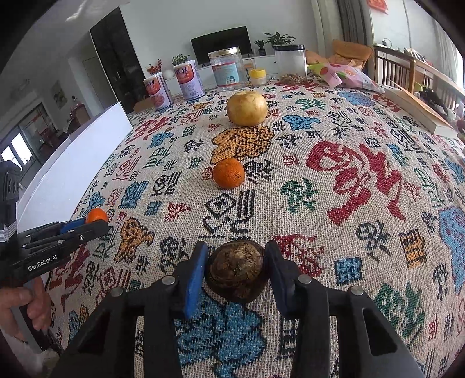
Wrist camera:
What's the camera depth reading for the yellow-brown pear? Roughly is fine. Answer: 23 cm
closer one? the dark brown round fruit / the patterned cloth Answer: the dark brown round fruit
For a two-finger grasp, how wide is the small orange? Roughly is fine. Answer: 3 cm
